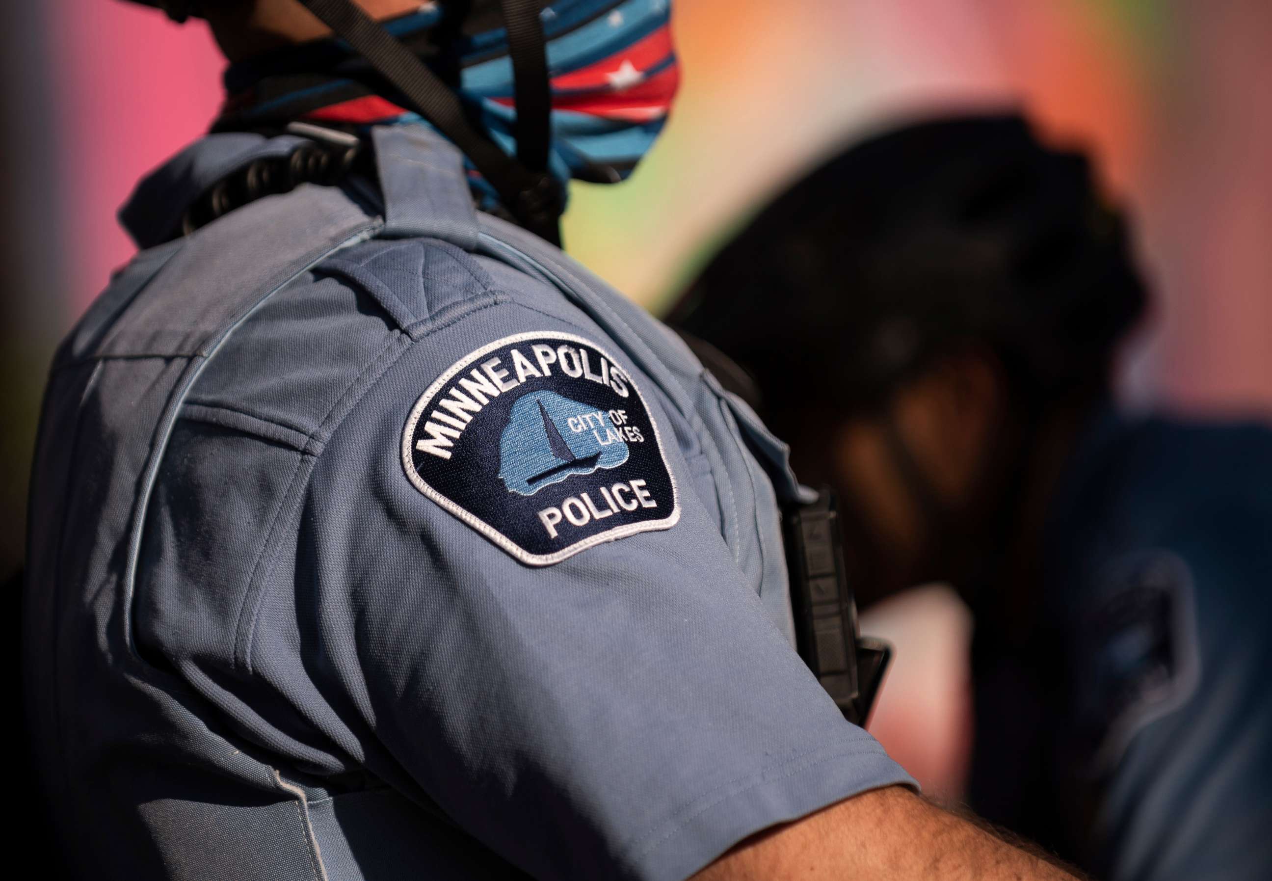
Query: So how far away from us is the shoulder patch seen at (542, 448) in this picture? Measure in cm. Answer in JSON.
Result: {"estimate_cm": 66.9}
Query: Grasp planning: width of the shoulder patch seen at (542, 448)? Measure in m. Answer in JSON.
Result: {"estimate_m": 0.103}
